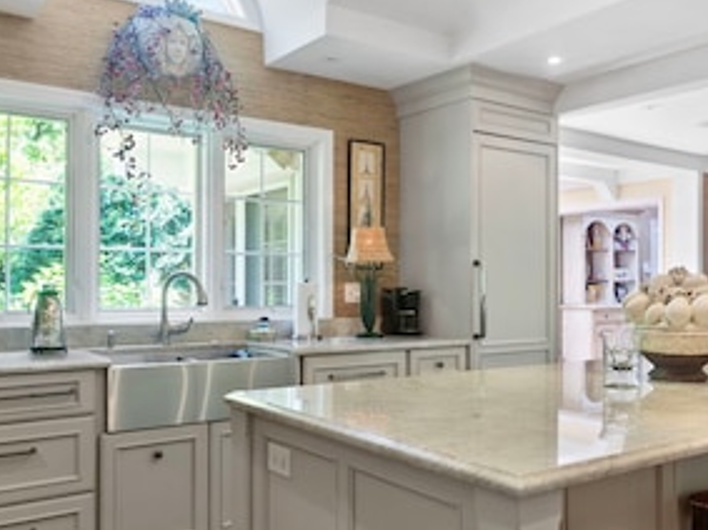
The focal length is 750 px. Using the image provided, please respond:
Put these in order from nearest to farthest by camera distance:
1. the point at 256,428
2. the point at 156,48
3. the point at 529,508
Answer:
the point at 529,508, the point at 256,428, the point at 156,48

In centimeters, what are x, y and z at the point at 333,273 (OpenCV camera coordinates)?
(-11, 5, 441)

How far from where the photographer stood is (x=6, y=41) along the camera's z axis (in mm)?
3457

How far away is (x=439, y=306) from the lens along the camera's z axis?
174 inches

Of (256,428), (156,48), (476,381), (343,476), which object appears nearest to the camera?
(343,476)

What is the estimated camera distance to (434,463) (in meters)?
1.30

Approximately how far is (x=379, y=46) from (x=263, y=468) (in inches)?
99.7

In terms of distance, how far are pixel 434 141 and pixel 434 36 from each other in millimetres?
660

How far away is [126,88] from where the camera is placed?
12.0 ft

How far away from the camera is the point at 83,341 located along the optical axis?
3608 millimetres

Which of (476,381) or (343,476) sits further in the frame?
(476,381)

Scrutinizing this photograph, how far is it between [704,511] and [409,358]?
2.12 meters

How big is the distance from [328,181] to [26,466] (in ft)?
7.47

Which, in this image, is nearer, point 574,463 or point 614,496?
point 574,463

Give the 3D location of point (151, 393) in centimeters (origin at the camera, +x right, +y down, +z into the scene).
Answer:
(-81, 52, 304)

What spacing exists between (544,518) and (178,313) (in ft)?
9.83

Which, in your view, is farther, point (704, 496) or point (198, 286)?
point (198, 286)

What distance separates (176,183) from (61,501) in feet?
5.72

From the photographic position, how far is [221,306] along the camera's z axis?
4.07 metres

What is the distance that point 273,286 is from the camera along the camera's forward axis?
4.34 meters

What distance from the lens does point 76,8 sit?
3.63 meters

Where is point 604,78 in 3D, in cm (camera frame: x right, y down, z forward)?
(144, -106, 424)

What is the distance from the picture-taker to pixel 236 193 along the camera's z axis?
419 centimetres
